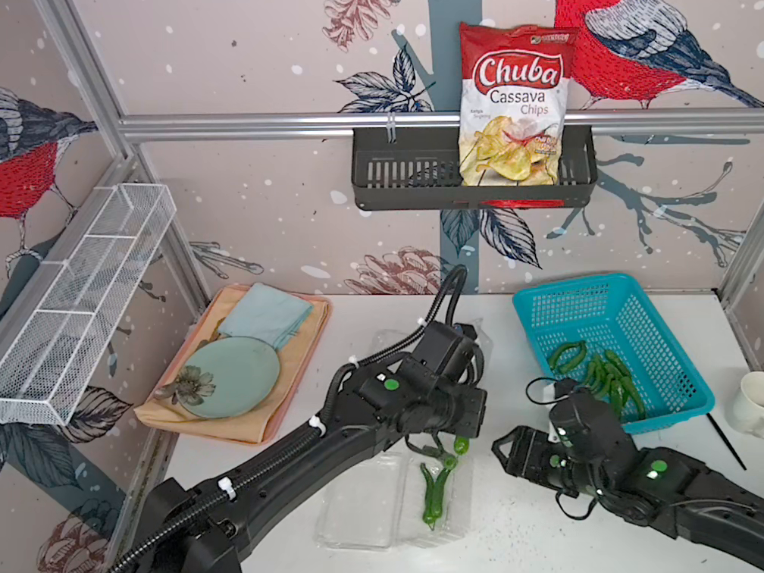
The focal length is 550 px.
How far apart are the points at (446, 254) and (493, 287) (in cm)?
14.3
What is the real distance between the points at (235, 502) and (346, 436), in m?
0.114
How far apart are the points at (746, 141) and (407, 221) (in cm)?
64.0
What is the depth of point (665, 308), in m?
1.216
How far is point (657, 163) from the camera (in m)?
1.032
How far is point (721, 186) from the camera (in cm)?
106.4
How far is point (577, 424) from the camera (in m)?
0.602
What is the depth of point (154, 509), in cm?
44.2
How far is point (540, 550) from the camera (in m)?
0.872
